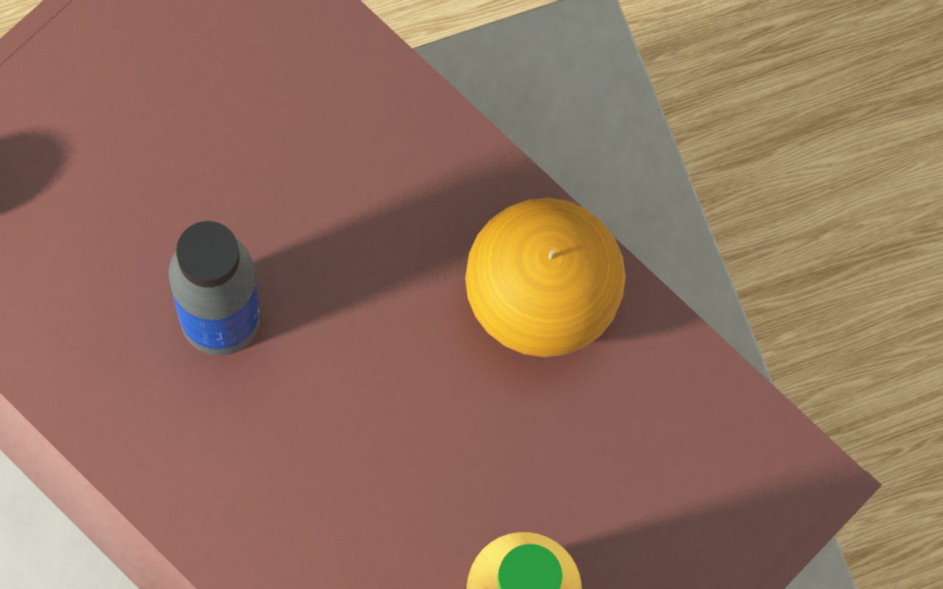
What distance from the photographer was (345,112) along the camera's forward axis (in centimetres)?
136.3

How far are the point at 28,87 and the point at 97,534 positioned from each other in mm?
354

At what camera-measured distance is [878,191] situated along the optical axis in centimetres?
249.1

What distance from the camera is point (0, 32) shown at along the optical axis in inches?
98.07

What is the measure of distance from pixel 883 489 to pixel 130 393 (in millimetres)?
1245

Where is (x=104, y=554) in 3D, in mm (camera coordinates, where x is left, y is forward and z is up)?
(251, 1708, -177)

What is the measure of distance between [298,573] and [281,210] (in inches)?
7.76

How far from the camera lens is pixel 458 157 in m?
1.359

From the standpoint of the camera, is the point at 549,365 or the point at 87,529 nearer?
the point at 549,365

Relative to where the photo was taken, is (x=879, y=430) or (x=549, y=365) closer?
(x=549, y=365)

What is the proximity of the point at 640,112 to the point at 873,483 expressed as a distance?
0.552 meters

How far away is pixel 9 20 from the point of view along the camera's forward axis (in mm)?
2495

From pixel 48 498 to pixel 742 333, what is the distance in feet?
1.635

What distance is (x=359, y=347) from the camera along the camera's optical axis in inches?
52.28

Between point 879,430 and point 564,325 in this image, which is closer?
point 564,325

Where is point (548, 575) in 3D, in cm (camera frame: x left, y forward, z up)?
(-3.6, 116.5, -13.1)

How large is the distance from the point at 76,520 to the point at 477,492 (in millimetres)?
446

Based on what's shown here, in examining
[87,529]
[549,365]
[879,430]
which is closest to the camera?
[549,365]

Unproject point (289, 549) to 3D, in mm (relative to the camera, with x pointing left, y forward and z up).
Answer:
(94, 1297, -132)

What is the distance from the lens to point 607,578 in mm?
1301

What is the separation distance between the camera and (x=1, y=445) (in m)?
1.665

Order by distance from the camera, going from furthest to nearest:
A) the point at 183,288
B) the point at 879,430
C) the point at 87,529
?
the point at 879,430
the point at 87,529
the point at 183,288

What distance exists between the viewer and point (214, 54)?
1368 millimetres
